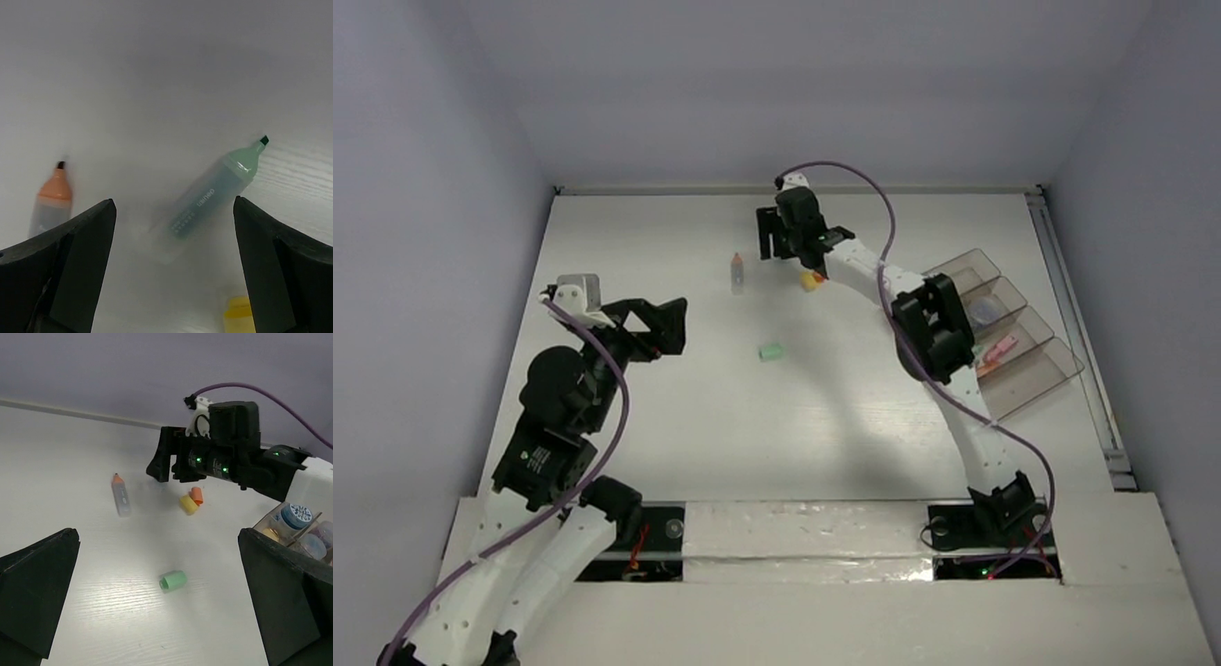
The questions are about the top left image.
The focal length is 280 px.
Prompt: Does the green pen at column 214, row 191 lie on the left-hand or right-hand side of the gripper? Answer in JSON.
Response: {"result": "right"}

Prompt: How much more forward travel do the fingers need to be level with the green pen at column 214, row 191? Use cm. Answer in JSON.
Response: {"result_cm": 2.6}

